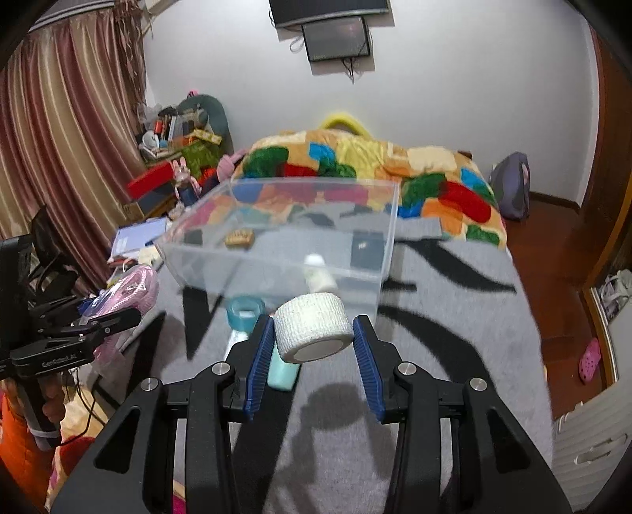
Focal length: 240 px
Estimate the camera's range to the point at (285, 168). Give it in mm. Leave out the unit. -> 731
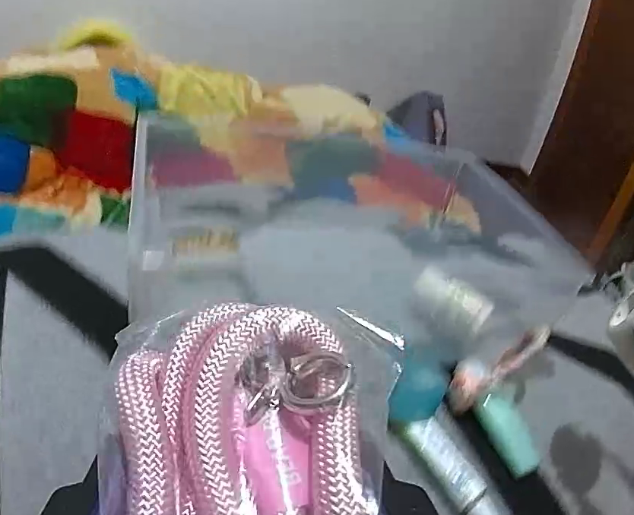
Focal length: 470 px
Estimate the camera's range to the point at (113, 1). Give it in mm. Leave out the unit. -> 1317
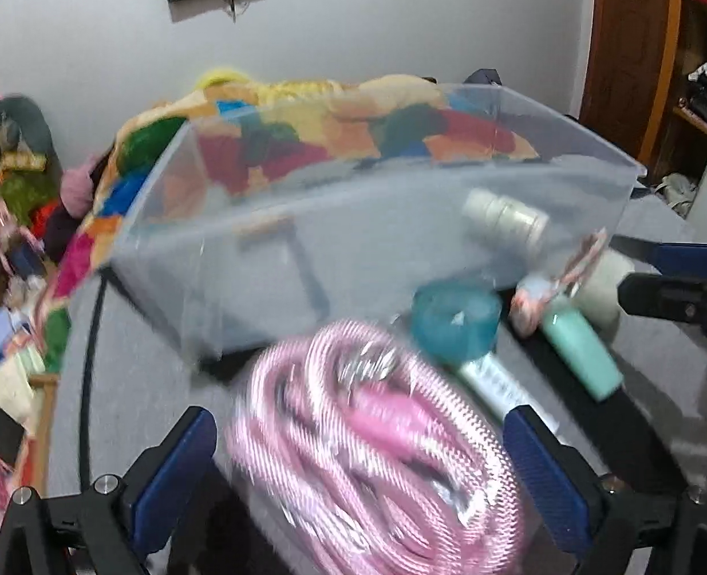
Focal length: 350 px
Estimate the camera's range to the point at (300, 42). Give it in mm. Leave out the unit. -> 1295
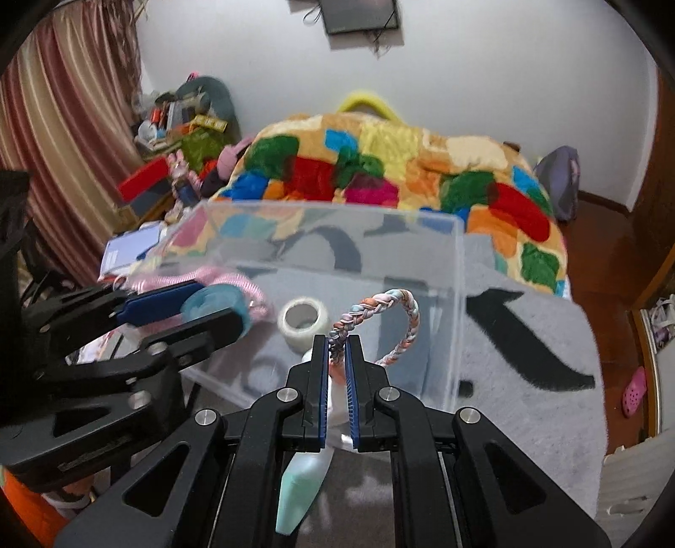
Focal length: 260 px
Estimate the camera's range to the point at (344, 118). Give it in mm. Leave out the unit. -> 679
